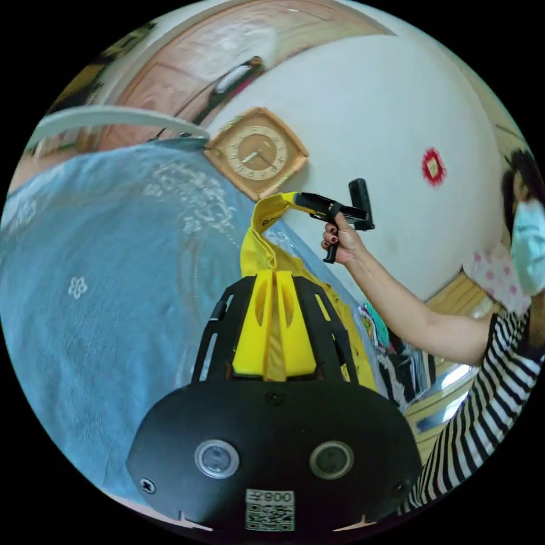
The spot at pixel x=340, y=251 is at a depth of 30 cm.
From the viewpoint of this photo, the spot at pixel x=352, y=239 is 28 cm away.
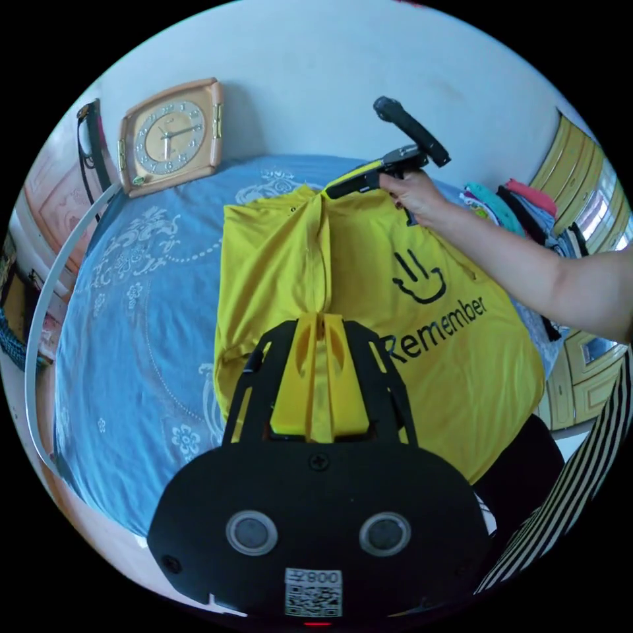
The spot at pixel x=192, y=345 is at a depth of 24 cm.
From the viewpoint of this photo, the spot at pixel x=448, y=273 is 38 cm away.
